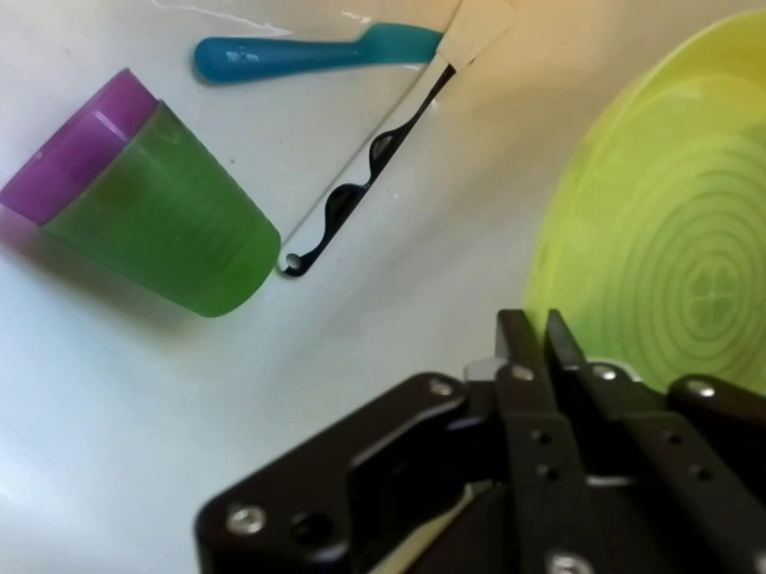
(1) If a scanner read the photo column by column starting from the right, which would it reach first: the yellow lid or the tapered green plastic cup?
Solution: the yellow lid
(2) Suppose this picture is shown in an ordinary, unmirrored preview. Does the tapered green plastic cup appear on the left or right side of the yellow lid?
Solution: left
